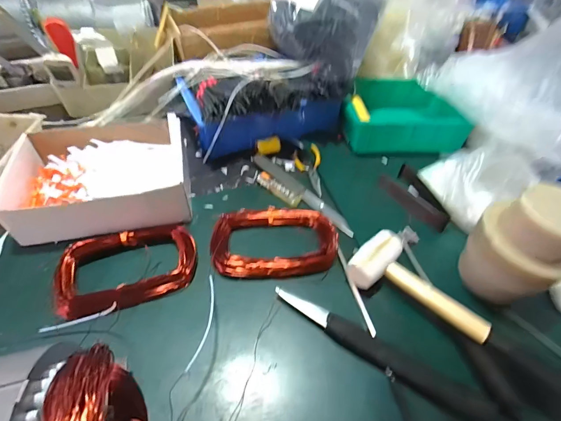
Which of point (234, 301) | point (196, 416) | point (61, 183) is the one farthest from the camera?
point (61, 183)

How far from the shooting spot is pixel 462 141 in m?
0.65

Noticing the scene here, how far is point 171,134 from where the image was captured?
22.25 inches

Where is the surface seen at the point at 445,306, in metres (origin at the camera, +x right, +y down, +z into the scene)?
(0.207, 0.121, 0.407)

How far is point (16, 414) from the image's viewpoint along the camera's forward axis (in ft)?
0.56

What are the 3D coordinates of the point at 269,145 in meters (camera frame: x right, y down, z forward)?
(-0.020, -0.123, 0.619)

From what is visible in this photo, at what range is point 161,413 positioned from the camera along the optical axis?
33.9cm

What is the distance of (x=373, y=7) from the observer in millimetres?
617

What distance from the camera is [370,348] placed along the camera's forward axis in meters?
0.39

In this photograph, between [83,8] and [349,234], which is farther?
[83,8]

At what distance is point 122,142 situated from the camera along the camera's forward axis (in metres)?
0.57

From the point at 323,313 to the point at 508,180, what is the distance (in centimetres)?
39.5

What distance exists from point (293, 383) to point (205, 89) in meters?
0.50

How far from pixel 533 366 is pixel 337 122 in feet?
1.61

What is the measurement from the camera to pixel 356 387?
1.210 ft

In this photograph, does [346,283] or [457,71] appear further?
[457,71]

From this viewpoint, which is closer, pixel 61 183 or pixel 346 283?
pixel 346 283

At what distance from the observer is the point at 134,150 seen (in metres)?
0.57

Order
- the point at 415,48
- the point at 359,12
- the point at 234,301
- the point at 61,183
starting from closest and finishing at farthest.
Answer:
the point at 234,301, the point at 61,183, the point at 359,12, the point at 415,48

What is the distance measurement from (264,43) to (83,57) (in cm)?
37.3

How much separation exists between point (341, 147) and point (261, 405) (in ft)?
1.59

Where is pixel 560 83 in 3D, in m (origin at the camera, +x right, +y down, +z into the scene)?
(0.365, -0.165, 0.422)

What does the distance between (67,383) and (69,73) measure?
62.4 cm
